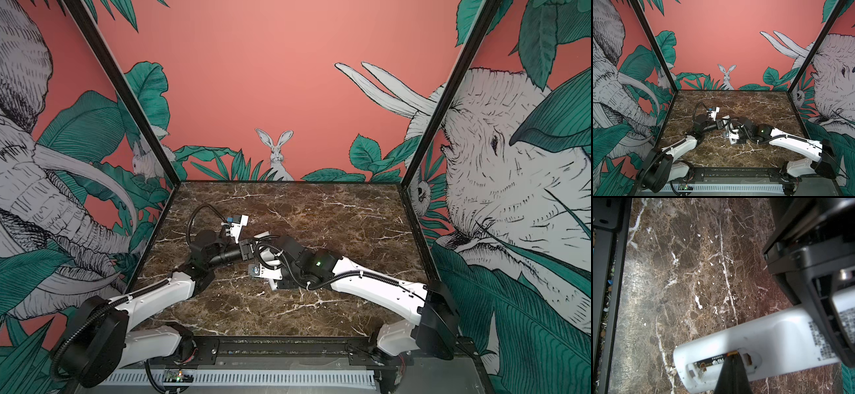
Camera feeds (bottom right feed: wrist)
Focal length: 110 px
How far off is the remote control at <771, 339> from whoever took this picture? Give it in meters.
Its depth is about 0.083 meters.
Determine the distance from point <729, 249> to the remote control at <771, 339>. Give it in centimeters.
I'd say 26.1 centimeters.
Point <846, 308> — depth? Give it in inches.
2.7 inches or so.
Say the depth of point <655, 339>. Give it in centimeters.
22.2 centimeters, roughly.
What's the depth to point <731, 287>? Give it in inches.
I'd say 11.3 inches.
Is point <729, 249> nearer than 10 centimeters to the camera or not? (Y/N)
N
